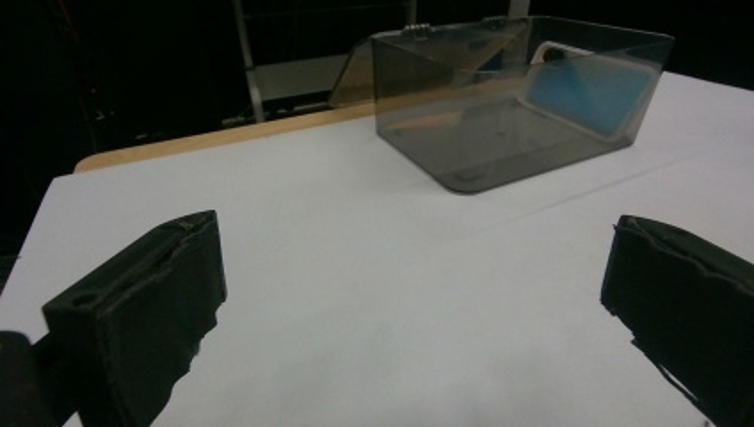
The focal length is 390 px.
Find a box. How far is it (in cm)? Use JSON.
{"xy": [511, 96], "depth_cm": 28.0}
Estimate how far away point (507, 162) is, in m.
0.315
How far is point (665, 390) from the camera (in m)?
0.177
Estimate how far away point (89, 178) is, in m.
0.361
